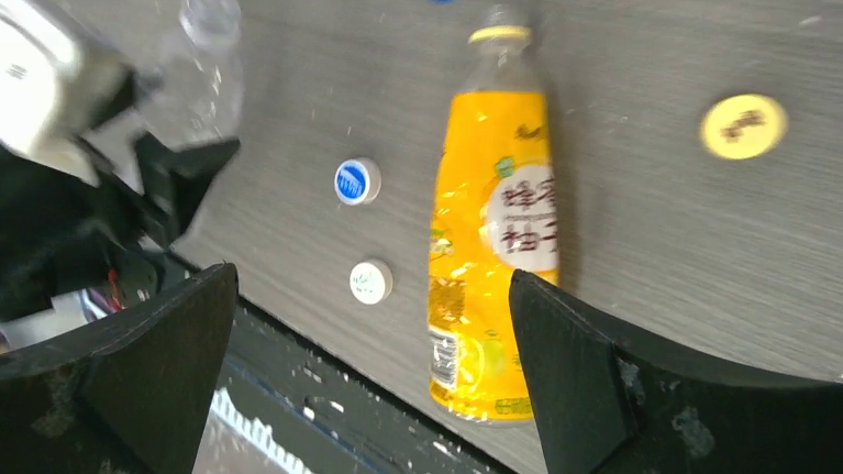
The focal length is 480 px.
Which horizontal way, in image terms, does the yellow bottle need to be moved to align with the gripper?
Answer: left
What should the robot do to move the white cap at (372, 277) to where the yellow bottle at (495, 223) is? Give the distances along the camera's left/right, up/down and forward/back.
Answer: right by 6.3 centimeters / up by 3.8 centimeters / back by 9.7 centimeters
